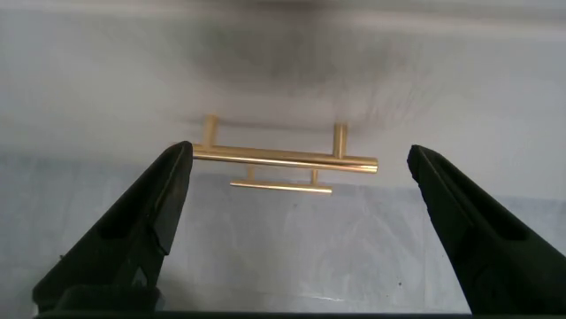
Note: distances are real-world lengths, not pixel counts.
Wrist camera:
distance the spot at pixel (289,213) to the spot at pixel (179,276): 265 millimeters
the spot at pixel (252,200) distance from lens: 625 millimeters
camera depth of the spot at pixel (310,291): 576 millimeters
the spot at pixel (256,252) depth: 600 millimeters
camera depth of the spot at pixel (12,194): 660 millimeters
distance from camera to the spot at pixel (179,276): 599 millimeters
